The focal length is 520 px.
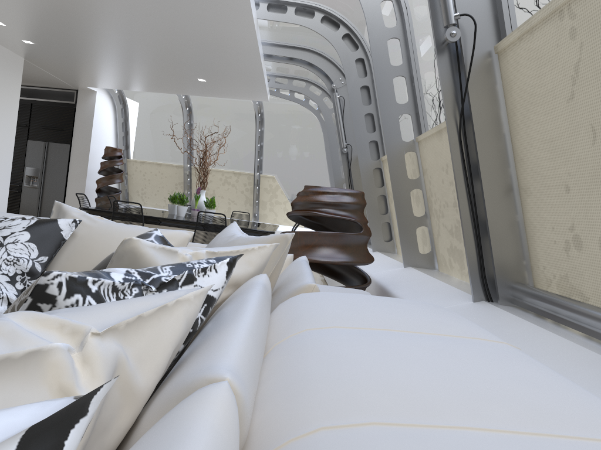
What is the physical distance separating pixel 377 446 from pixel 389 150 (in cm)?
370

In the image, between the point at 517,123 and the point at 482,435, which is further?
the point at 517,123

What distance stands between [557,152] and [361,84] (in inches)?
148

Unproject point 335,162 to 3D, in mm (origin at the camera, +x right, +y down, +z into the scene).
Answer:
(581, -1039, 8653)

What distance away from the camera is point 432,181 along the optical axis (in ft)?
12.4

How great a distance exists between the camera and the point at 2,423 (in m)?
0.30

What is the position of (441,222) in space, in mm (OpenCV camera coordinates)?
(1013, -15, 3753)

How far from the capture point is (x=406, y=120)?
4518 mm

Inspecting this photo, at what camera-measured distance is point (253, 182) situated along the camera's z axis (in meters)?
10.6

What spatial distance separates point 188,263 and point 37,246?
110 centimetres

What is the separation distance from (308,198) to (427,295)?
0.93 metres

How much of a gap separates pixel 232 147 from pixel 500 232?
885 centimetres

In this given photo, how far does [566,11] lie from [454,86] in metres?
0.73

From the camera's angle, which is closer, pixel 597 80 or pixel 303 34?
pixel 597 80

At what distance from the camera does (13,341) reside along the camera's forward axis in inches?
20.4

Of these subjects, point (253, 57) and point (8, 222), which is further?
point (253, 57)

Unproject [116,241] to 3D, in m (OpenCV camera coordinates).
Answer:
(-0.72, 0.06, 2.04)

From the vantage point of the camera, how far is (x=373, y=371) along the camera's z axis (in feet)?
2.31

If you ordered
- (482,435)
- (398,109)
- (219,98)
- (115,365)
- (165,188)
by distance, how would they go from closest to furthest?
1. (482,435)
2. (115,365)
3. (398,109)
4. (219,98)
5. (165,188)

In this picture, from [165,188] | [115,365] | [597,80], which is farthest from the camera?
[165,188]

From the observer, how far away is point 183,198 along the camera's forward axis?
7740 mm

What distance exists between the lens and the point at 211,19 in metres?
5.34

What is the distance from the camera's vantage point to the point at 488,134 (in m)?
2.43
